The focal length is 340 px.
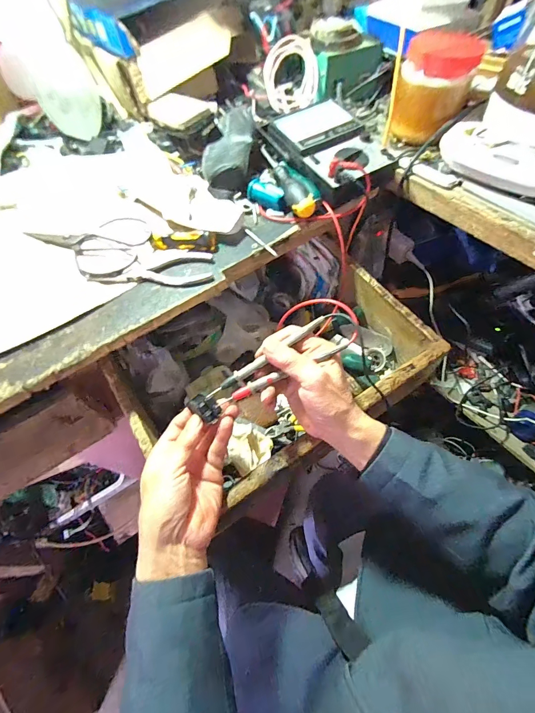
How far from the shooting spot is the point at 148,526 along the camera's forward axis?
0.304 meters

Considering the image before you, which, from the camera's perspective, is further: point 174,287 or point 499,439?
point 499,439

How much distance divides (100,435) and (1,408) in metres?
0.179

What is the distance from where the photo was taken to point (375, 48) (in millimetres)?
545

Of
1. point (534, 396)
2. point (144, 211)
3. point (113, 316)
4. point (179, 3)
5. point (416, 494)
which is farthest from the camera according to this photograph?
point (534, 396)

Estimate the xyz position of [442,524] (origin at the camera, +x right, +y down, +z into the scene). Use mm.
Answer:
(171, 164, 330)

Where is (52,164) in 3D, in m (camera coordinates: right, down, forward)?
(-0.347, -0.311, 0.545)

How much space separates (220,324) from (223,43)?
0.458 metres

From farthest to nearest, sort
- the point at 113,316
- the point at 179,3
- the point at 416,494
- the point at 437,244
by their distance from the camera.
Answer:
the point at 437,244, the point at 179,3, the point at 113,316, the point at 416,494

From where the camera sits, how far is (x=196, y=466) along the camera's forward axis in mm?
357

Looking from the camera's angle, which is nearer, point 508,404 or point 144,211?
point 144,211

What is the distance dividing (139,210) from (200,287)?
0.169 metres

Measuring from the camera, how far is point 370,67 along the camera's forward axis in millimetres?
560

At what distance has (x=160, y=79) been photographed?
1.756 feet

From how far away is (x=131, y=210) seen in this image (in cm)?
47.2

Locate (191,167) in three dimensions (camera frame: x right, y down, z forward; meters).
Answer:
(-0.115, -0.288, 0.513)

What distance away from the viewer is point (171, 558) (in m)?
0.302

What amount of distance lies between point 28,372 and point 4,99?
54.6 centimetres

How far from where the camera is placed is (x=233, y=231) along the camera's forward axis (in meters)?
0.437

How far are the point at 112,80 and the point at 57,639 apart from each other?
1.232 m

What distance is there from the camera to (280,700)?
383 mm

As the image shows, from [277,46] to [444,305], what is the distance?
1.909 ft
